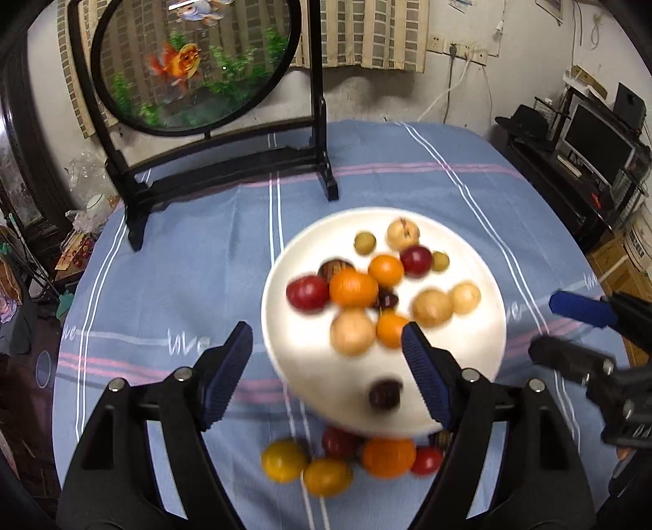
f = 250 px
Is the big mandarin at column 354, row 288 wider than 6.4 centimeters in width?
A: Yes B: No

B

Vertically in the frame, which direction is the big mandarin at column 354, row 288 from the round white ceramic plate at column 333, row 383: down or up?
A: down B: up

B

Should the stand at column 143, row 199 go left or right if it is to be horizontally centred in this photo?
A: right B: left

A

Looking at the picture, would you say the round white ceramic plate at column 333, row 383 is left or right of the stand at column 143, row 199?
A: left B: right

B

If the stand at column 143, row 199 were pushed to the big mandarin at column 354, row 288, would it move closer to the viewer or farther from the viewer?
A: farther B: closer

B

Direction in the image for moving the stand at column 143, row 199 to the big mandarin at column 354, row 288? Pick up or down.
A: up B: down

B

Left or right: which way does the stand at column 143, row 199 travel to reach the dark maroon round plum at column 415, row 258 in this shot?
A: left B: right

B

If the stand at column 143, row 199 stays put, which way does the big mandarin at column 354, row 288 go to reach it, right or left?
A: left B: right

A

